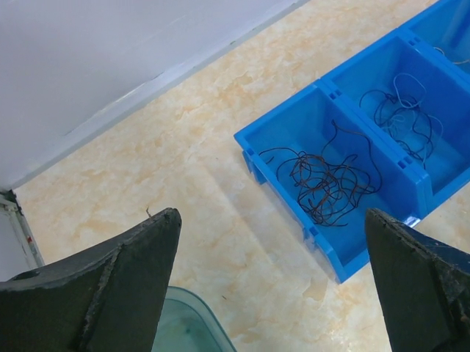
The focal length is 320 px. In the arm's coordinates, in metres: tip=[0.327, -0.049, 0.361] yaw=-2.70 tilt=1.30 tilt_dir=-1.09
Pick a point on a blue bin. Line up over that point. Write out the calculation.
Blue bin: at (294, 127)
Spot straight below the gripper: (309, 287)
Offset right in the picture ~ -0.008 m
Offset up in the picture ~ 0.234 m
Picture right, in the arm's axes = (cos(yaw), sin(yaw)) = (cos(-2.70), sin(-2.70)) = (-0.904, -0.427)
Picture up, in the arm's axes = (-sin(yaw), cos(yaw)) = (0.427, -0.904)
Move = offset right * picture right + offset up * picture up = -0.008 * (-0.904, -0.427) + 0.234 * (0.427, -0.904) = (0.107, -0.208) m
New position = tip + move = (0.327, -0.049) + (0.107, -0.208) = (0.434, -0.257) m
Length of the move = sqrt(0.107**2 + (-0.208)**2) = 0.234 m
Lined up to begin with (within 0.02 m)? 0.234 >= 0.02, so no
